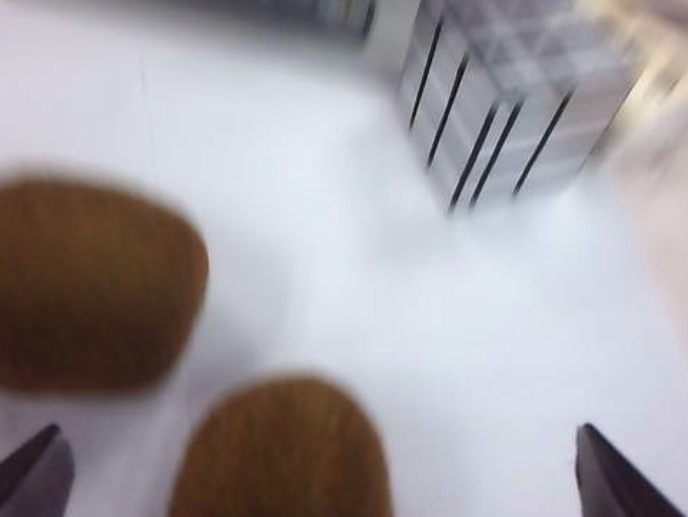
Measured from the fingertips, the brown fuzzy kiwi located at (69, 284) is 4 in away.
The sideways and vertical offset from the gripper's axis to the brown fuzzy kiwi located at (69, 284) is 3 in left and 1 in down.
